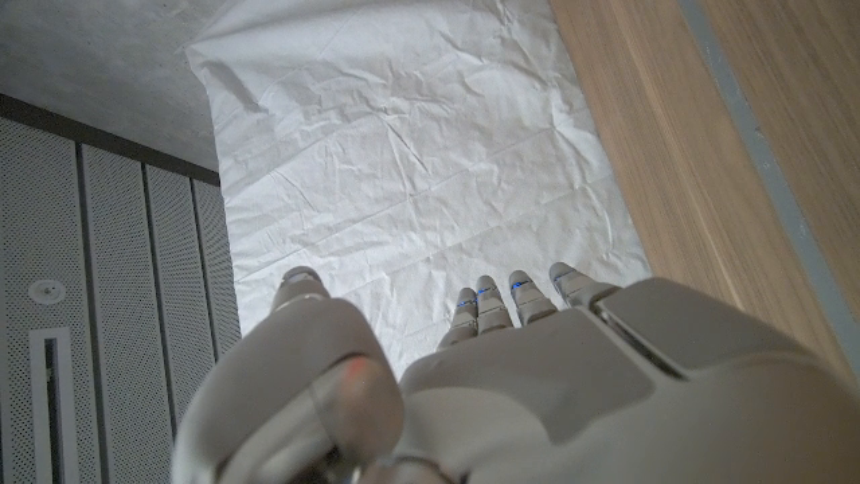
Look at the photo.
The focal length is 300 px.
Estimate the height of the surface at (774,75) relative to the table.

about 0.0 cm

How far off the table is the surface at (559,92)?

about 3.7 cm

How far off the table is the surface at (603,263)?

about 6.2 cm

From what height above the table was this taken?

about 20.8 cm

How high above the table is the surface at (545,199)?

about 11.4 cm

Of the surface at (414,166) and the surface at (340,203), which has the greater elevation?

the surface at (340,203)

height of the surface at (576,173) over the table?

about 5.3 cm

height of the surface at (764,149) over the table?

about 0.0 cm

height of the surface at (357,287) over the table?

about 51.1 cm

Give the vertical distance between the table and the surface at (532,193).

about 13.2 cm

